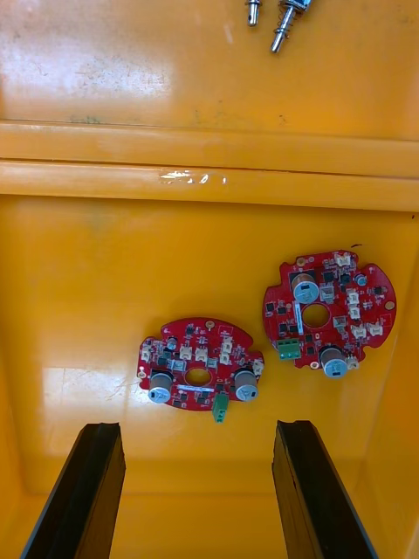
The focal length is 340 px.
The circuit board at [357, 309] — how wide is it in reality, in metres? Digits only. 0.086
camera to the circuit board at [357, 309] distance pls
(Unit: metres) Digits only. 0.231
